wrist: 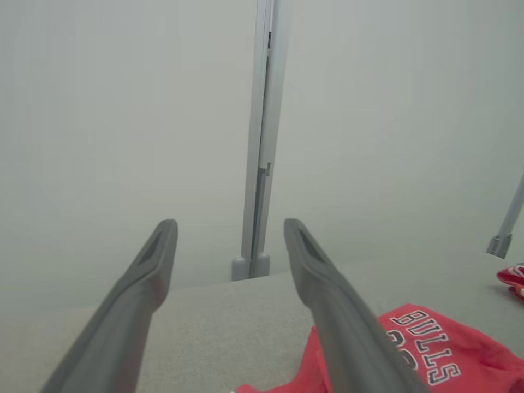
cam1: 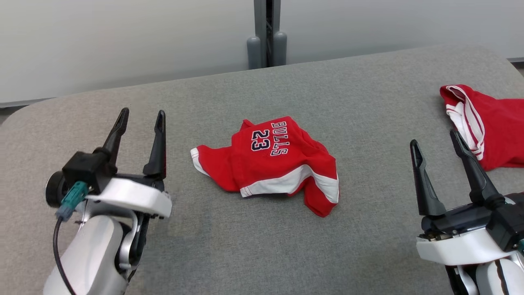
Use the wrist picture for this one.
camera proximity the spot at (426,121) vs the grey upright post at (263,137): The grey upright post at (263,137).
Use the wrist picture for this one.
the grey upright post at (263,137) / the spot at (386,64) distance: 0.361 m.
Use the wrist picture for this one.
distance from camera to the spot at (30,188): 0.498 m.
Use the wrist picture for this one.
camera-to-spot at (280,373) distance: 0.280 m.
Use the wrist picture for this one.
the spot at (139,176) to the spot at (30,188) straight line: 0.215 m.
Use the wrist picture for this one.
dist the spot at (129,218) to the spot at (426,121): 0.827 m.
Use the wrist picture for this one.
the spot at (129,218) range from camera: 0.595 m.
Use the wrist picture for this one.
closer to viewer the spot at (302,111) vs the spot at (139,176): The spot at (139,176).
